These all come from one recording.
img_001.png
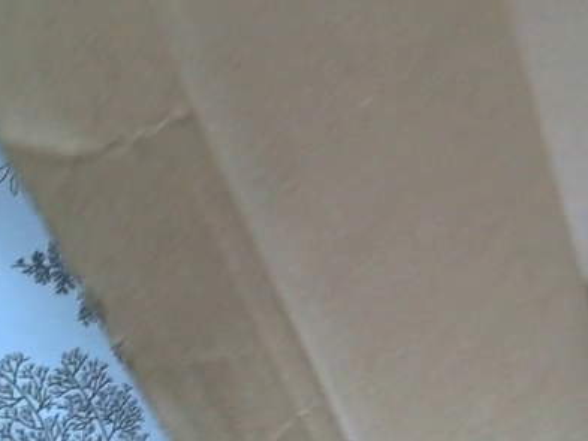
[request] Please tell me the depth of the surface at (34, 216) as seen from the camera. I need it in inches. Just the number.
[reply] 6.6
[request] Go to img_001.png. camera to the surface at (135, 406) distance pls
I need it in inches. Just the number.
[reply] 6.8
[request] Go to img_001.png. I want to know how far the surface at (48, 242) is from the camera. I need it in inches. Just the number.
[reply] 6.6
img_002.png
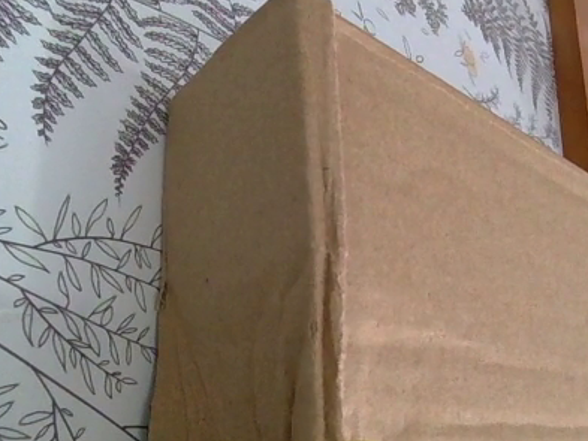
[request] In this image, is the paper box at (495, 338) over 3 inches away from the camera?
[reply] yes
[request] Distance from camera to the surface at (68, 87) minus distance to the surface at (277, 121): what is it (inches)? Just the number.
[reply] 0.8
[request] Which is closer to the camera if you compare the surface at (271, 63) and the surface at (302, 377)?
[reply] surface at (302, 377)
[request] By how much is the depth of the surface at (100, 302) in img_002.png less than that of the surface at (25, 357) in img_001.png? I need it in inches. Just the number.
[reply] 1.6
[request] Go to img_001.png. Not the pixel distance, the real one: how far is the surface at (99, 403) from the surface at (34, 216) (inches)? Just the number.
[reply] 2.2
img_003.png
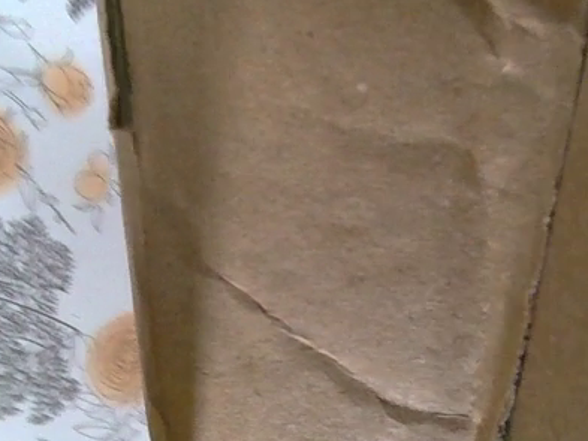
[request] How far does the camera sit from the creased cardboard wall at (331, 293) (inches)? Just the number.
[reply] 2.9
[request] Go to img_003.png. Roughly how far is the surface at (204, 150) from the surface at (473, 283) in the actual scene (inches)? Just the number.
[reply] 1.5
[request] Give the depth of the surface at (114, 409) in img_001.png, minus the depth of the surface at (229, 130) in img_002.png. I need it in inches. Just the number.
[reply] 2.0
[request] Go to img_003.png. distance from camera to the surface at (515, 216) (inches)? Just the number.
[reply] 2.7
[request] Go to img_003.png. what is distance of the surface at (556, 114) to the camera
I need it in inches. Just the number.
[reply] 2.6
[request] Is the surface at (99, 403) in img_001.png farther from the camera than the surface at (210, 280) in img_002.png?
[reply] yes
